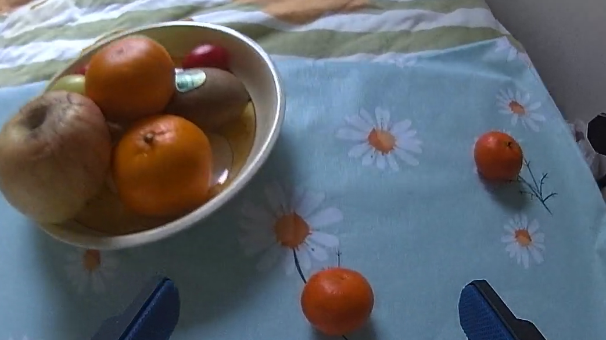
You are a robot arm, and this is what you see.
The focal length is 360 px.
Prompt: Tell me how far into the scene the brownish apple near (51,157) sits, measured from the camera.
Response: 5.1 inches

Prompt: I want to know how far the kiwi near (210,98) is from the camera.
Response: 8.3 inches

Prompt: What would you say the width of the small mandarin near (337,301) is?
Response: 1.4 inches

